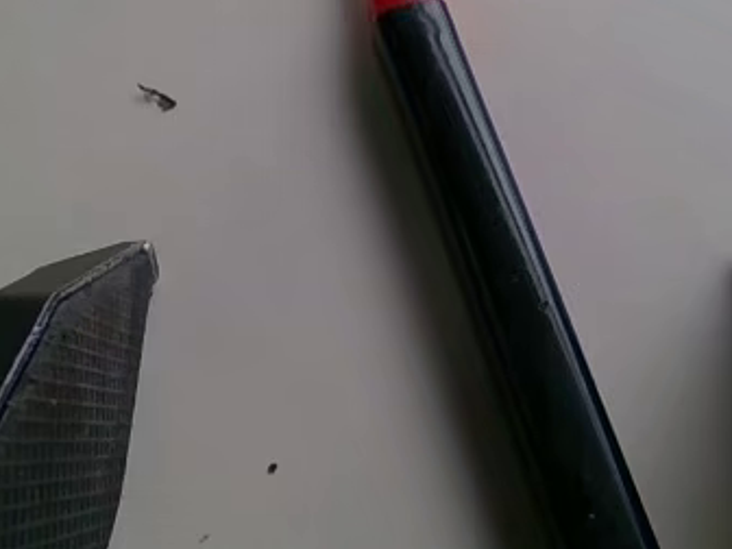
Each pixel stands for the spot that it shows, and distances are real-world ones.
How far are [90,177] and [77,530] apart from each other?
0.049 metres

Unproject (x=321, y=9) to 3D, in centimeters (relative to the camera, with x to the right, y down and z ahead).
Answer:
(-0.6, -3.7, 11.8)

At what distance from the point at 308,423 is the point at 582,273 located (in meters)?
0.037

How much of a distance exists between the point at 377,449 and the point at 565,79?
0.054m

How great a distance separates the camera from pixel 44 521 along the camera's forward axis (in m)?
0.070

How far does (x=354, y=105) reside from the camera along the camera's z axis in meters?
0.112

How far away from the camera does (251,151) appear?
11.0cm

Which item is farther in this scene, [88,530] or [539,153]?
[539,153]

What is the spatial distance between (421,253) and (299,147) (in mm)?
21

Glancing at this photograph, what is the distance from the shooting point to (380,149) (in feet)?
0.362

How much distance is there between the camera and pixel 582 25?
0.116 metres

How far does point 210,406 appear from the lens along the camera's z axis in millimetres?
99

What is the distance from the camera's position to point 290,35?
4.58 inches

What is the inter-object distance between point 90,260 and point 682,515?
69 mm

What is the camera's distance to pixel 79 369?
0.077 meters

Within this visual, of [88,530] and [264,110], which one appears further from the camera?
[264,110]

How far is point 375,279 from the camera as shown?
0.104 m

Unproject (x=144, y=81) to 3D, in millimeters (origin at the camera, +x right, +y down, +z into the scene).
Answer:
(-30, -26, 114)

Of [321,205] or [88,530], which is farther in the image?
[321,205]

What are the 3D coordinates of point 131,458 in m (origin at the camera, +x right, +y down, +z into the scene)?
(-0.026, 0.021, 0.096)

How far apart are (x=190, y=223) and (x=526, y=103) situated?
0.046m
